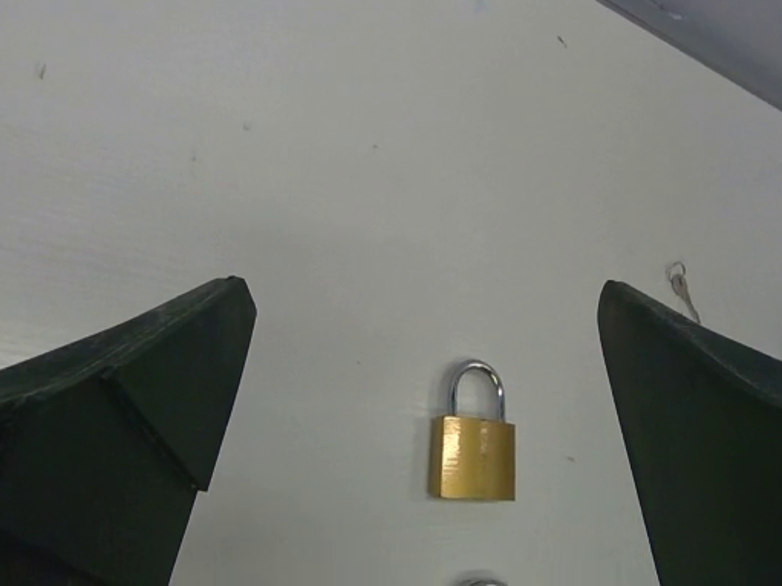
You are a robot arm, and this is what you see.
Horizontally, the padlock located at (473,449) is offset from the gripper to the right.
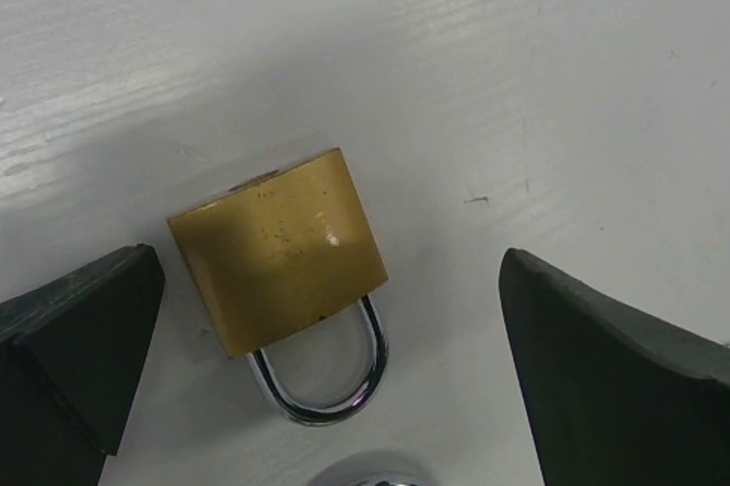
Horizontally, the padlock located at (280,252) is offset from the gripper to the left.
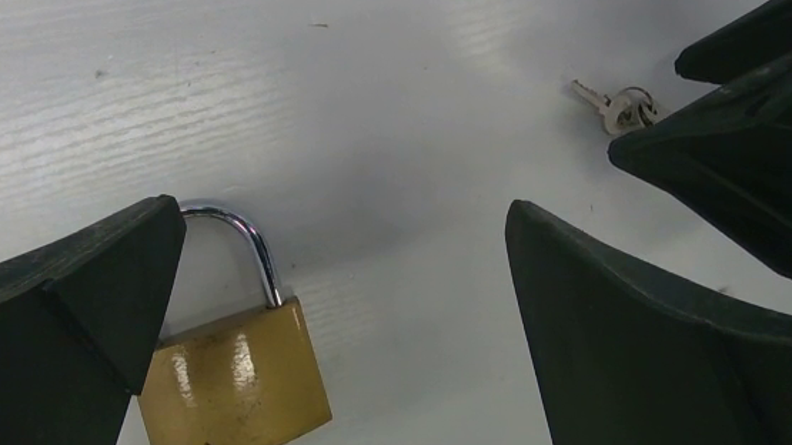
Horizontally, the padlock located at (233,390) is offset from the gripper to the left.
